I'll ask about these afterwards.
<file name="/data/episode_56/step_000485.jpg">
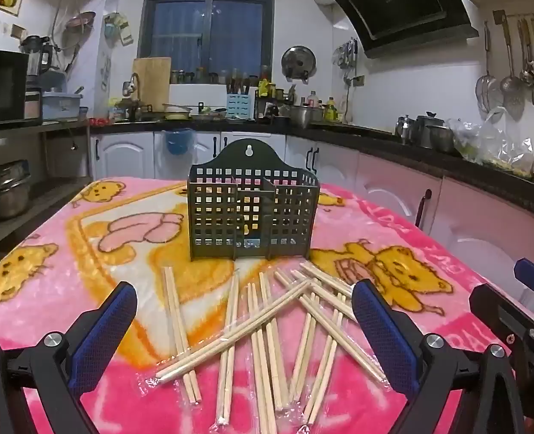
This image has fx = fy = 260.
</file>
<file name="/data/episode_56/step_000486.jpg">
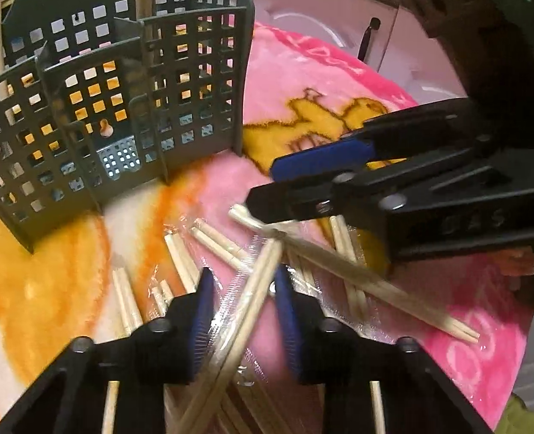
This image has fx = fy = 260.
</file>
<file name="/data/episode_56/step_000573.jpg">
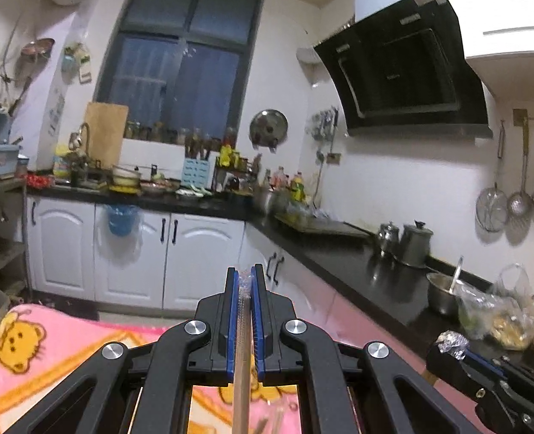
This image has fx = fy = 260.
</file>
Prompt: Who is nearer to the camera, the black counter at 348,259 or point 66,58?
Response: the black counter at 348,259

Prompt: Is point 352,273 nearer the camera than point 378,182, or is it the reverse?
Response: point 352,273

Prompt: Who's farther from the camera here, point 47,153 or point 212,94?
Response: point 212,94

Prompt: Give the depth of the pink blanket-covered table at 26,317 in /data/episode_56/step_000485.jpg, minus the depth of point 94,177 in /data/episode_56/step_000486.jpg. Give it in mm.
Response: 44 mm

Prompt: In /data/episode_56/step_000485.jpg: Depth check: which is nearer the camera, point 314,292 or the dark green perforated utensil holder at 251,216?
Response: point 314,292

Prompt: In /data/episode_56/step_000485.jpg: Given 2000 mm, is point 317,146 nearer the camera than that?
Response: yes

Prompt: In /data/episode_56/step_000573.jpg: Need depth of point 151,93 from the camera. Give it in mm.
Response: around 1707 mm

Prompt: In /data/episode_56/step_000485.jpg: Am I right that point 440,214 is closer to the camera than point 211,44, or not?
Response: yes

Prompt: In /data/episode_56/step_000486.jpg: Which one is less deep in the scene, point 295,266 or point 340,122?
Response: point 295,266

